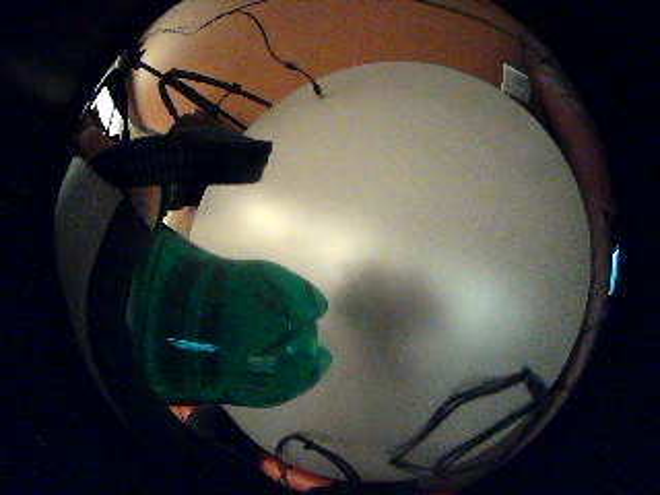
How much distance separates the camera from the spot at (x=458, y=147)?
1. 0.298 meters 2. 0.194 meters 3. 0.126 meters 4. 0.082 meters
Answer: 3
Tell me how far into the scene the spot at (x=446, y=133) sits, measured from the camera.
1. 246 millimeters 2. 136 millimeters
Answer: 2
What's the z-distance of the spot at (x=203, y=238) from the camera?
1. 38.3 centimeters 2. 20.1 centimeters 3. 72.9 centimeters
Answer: 1
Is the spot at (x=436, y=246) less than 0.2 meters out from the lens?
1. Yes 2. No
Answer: 1
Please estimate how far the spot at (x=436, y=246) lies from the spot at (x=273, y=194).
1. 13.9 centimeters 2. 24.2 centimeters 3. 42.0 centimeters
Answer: 2
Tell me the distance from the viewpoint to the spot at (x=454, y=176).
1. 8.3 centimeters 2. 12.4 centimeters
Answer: 2
